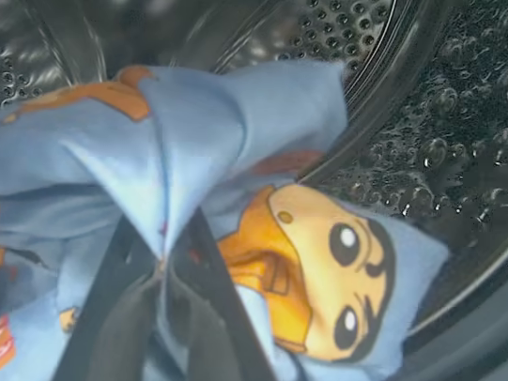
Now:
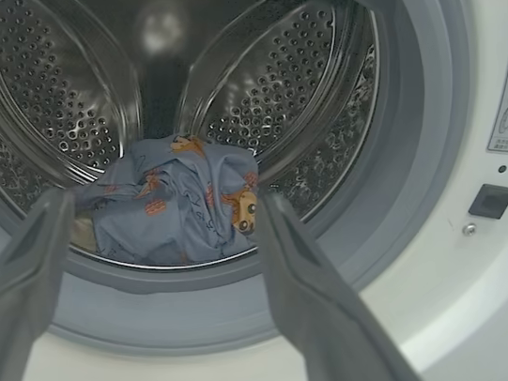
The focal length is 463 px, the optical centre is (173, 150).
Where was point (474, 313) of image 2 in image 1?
out of view
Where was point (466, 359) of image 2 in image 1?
out of view
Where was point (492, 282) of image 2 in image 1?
out of view
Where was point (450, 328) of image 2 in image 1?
out of view
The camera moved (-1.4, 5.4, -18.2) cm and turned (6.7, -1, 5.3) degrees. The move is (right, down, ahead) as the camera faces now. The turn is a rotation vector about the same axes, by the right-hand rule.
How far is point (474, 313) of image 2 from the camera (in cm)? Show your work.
In image 1: out of view, so can't triangulate
Estimated depth ≈ 31.4 cm
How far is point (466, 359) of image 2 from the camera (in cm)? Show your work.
In image 1: out of view, so can't triangulate
Estimated depth ≈ 32.7 cm
